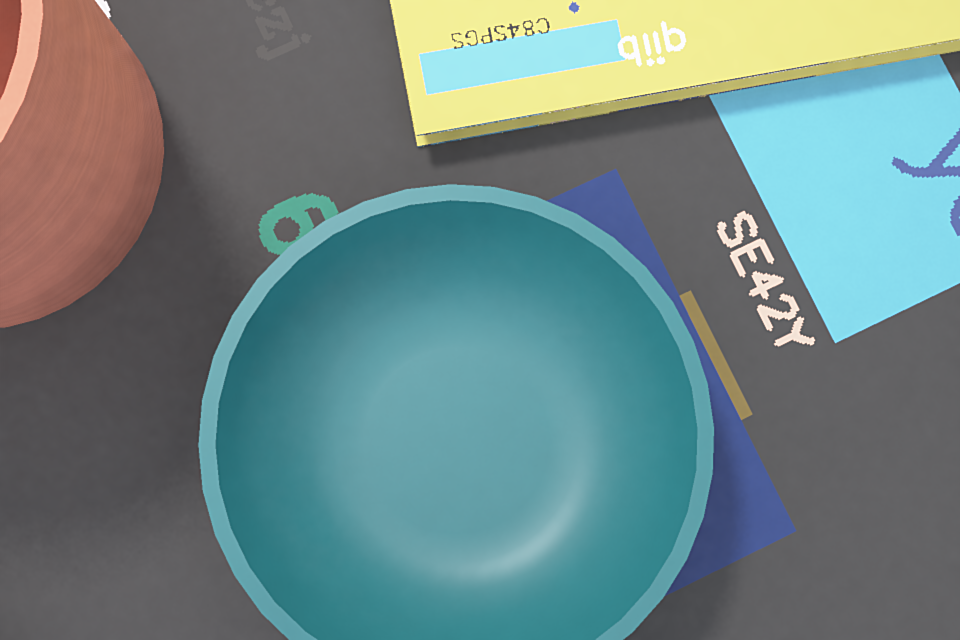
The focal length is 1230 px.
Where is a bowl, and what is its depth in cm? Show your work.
Pixel: (456, 427)
Endpoints: (201, 412), (711, 412)
Apparent span = 711 - 201 = 510 px
Physical span ~ 9.2 cm
Depth = focal length * physical span / apparent span = 1230 * 9.2 / 510 = 22.2 cm
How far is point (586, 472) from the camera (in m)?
0.24
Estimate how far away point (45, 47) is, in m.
0.18
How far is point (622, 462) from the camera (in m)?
0.24
